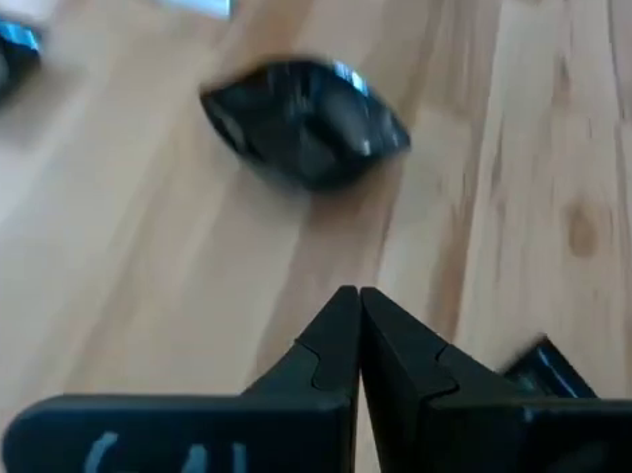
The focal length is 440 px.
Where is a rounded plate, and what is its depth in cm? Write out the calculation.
Position in the image: (308, 117)
Edges: (268, 62), (346, 186)
Apparent span = sqrt((346 - 268)**2 + (186 - 62)**2) = 146 px
Actual span ~ 8.1 cm
Depth = focal length * actual span / apparent span = 440 * 8.1 / 146 = 24.4 cm
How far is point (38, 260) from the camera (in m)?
0.199
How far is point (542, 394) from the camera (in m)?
0.203
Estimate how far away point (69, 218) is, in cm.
21.0
